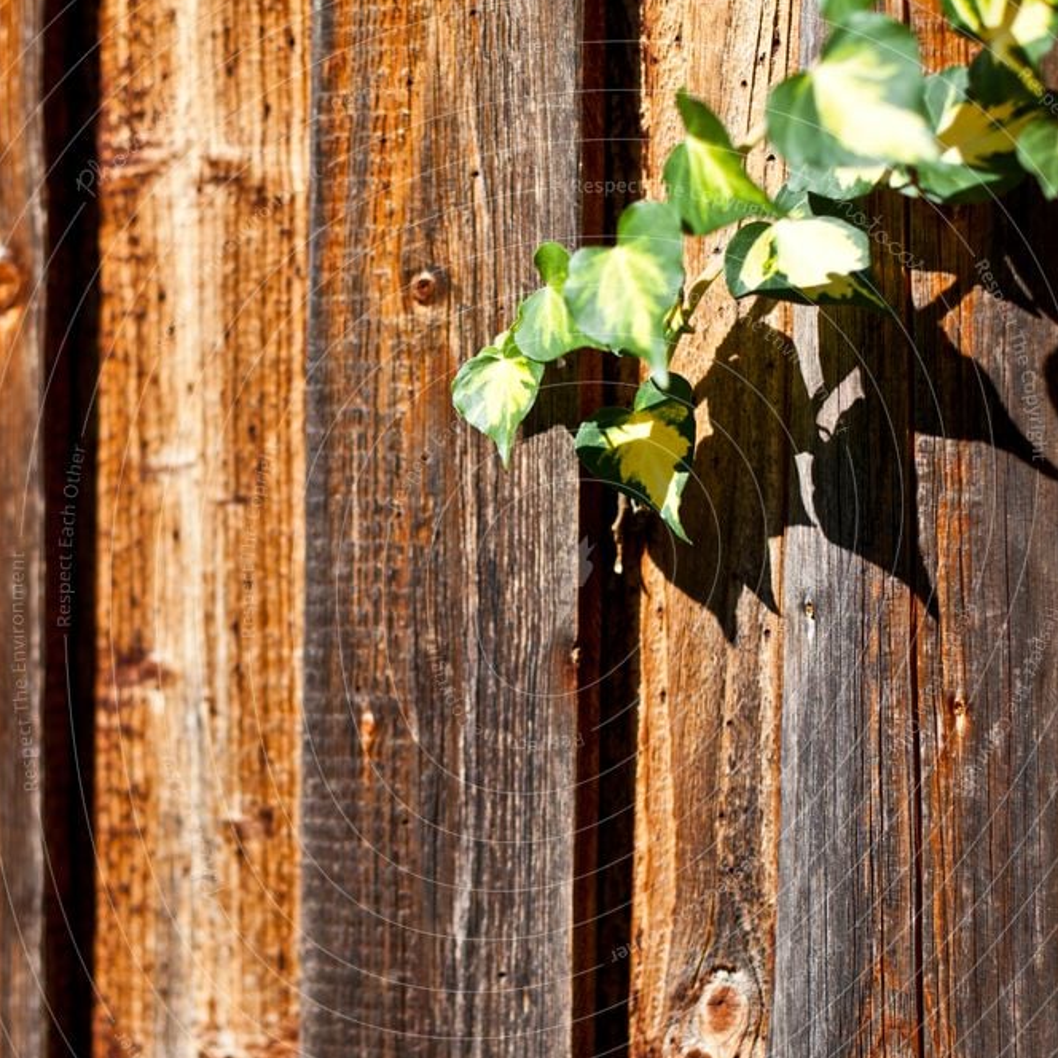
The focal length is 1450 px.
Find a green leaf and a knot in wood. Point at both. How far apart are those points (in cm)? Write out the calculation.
Green leaf: pixel (631, 284), depth ≈ 52.1 cm
Knot in wood: pixel (711, 1030), depth ≈ 60.2 cm
Difference in the image plane ≈ 29.2 cm
Depth difference = 60.2 - 52.1 = 8.1 cm
Distance = sqrt(difference in the image plane^2 + depth difference^2) = sqrt(29.2^2 + 8.1^2) = 30.3 cm
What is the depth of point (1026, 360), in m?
0.569
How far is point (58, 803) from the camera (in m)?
0.634
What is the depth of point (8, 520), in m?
0.622
